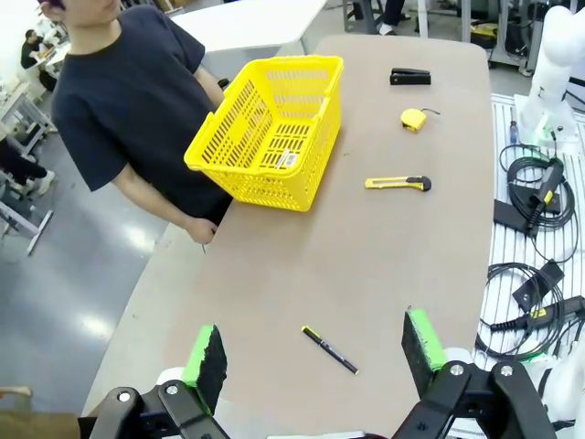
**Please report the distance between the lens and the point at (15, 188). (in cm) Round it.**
274 cm

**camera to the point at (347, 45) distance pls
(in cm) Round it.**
102 cm

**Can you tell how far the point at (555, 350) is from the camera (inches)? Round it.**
21 in

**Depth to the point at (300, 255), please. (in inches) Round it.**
27 in

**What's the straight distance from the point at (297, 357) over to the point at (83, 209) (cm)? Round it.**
262 cm

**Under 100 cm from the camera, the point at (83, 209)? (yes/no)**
No

